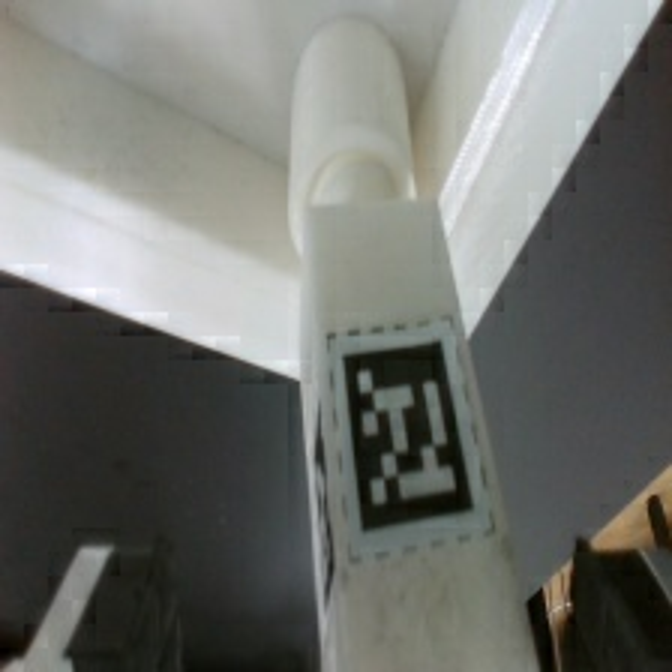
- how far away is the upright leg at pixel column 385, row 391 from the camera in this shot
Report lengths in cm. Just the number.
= 8.7
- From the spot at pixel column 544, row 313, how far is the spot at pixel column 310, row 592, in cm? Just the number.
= 19.2
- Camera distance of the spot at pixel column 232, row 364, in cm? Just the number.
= 19.9
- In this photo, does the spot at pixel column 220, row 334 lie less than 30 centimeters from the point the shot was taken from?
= yes
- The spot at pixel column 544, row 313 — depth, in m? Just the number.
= 0.187
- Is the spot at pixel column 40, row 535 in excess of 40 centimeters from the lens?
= no
